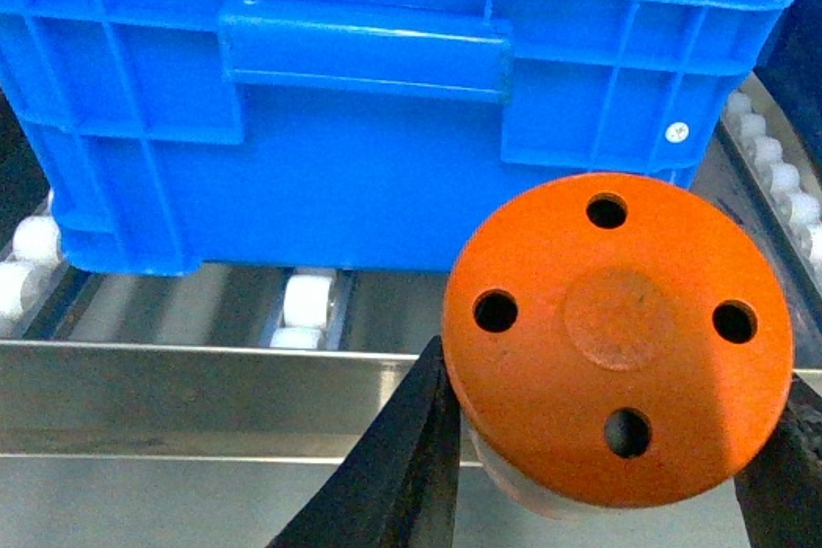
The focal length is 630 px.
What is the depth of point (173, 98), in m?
0.24
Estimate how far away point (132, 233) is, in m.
0.29
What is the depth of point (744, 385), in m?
0.07
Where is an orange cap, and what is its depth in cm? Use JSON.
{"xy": [615, 336], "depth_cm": 7.2}
